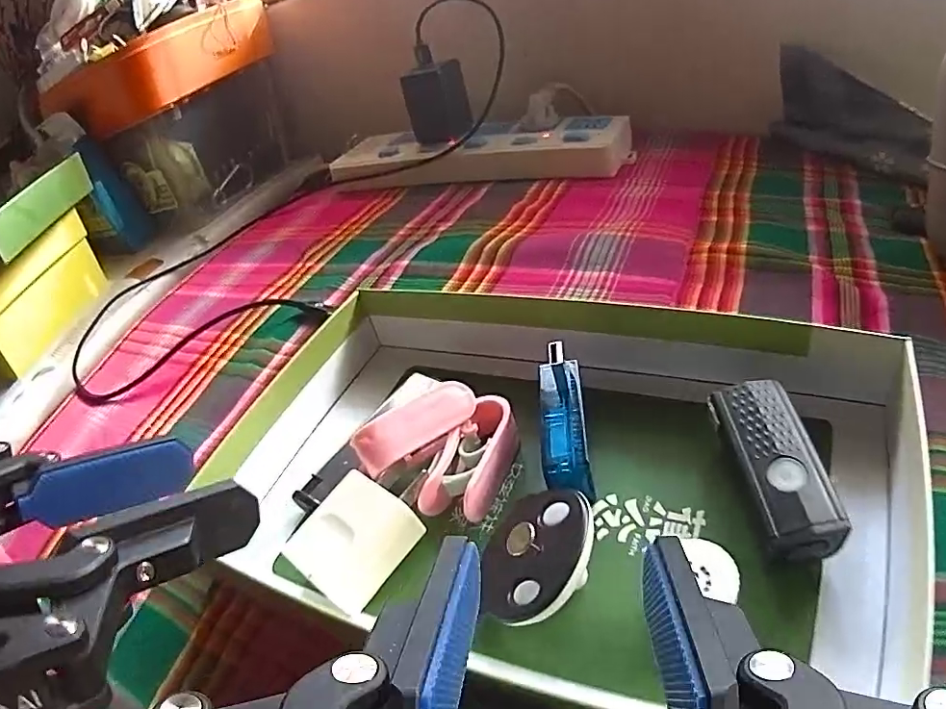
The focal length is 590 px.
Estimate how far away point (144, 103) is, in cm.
39.3
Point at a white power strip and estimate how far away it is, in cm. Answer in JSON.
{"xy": [583, 144], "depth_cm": 39.6}
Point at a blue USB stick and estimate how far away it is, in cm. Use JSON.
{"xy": [567, 466], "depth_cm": 19.1}
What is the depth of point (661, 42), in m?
0.416
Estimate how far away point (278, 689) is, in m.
0.166
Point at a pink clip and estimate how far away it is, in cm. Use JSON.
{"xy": [481, 443], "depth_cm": 22.0}
